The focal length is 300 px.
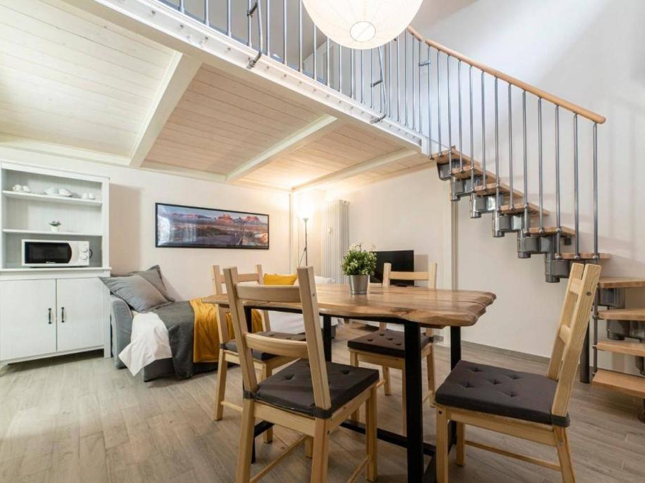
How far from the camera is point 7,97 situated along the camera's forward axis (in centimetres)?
246

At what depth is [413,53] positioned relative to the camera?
319cm

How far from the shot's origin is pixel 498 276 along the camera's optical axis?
3.15 metres

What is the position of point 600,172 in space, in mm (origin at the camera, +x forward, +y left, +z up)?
(2512, -2421, 598)

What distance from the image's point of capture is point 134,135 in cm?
320

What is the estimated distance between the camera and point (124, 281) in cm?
312

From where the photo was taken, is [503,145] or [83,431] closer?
[83,431]

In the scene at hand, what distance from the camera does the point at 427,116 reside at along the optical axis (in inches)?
148

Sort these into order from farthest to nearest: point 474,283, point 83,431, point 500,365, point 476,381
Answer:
point 474,283, point 500,365, point 83,431, point 476,381

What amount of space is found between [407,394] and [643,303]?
250 cm

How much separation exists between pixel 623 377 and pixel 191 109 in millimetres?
3674

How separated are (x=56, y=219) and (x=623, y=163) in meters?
5.50

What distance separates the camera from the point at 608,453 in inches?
58.7

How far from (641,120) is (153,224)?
16.8 ft

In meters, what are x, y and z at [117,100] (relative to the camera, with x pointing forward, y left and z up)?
(2.50, 1.66, 1.15)

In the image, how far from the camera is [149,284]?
11.0ft

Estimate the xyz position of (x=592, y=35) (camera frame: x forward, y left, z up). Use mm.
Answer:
(2578, -2419, 1845)

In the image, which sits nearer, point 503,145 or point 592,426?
point 592,426

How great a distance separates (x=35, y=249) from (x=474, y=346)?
182 inches

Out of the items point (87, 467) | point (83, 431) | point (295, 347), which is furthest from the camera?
point (83, 431)

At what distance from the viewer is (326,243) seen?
503 centimetres

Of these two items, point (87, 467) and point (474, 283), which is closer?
point (87, 467)

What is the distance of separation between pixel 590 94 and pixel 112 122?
4.40 metres
